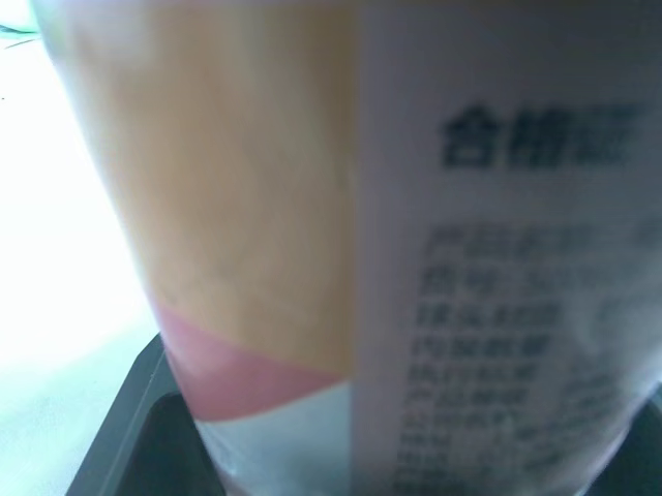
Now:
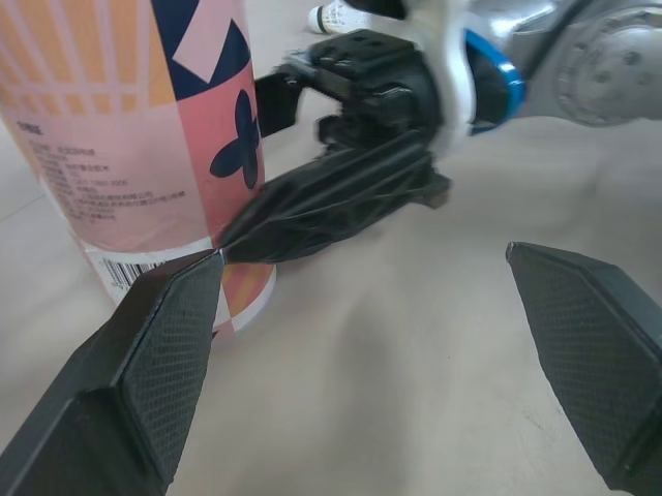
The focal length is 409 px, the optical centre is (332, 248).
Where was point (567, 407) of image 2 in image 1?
on the gripper
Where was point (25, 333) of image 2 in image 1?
out of view
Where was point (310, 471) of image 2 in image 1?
out of view
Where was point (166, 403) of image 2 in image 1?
on the gripper
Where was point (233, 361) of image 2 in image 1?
out of view
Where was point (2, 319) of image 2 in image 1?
out of view
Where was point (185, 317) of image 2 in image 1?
on the gripper
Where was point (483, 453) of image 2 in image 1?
out of view
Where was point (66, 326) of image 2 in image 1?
out of view
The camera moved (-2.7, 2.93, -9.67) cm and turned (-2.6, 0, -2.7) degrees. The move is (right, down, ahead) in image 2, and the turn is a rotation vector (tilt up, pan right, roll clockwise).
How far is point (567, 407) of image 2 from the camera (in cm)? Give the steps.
In image 1: it moves with the camera, so can't triangulate
Depth ≈ 7.7 cm
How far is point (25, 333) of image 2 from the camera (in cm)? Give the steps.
In image 1: out of view, so can't triangulate
Depth ≈ 16.4 cm
